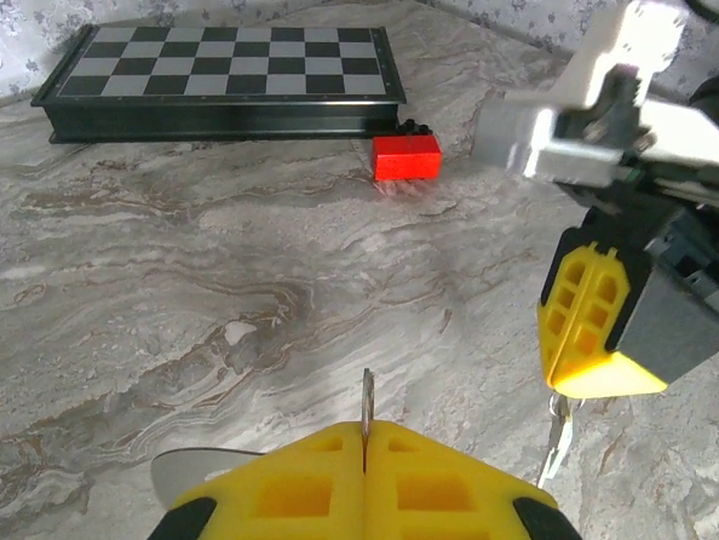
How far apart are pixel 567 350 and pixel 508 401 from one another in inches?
4.70

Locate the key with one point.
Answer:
(554, 438)

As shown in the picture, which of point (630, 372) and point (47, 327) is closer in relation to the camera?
point (630, 372)

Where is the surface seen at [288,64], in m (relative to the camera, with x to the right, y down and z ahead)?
(-0.076, -0.221, 0.509)

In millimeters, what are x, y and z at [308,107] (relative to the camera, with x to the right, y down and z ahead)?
(-51, -160, 465)

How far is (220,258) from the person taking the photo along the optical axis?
0.38 metres

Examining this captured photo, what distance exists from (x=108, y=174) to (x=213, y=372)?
24.3 cm

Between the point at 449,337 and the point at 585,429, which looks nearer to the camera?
the point at 585,429

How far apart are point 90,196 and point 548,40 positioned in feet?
2.24

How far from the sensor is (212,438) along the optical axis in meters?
0.28

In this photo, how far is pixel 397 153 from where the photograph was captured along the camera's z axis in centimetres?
43.1

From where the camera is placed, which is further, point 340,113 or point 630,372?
point 340,113

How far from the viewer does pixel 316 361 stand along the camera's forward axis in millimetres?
319

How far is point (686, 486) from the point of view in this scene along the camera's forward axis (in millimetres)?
275

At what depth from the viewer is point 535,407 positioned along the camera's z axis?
304 mm

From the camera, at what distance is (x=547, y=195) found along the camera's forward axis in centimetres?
44.7

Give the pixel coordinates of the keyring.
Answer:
[364, 400]

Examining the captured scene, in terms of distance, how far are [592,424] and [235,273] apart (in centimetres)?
27.0

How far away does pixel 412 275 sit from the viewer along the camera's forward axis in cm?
37.3
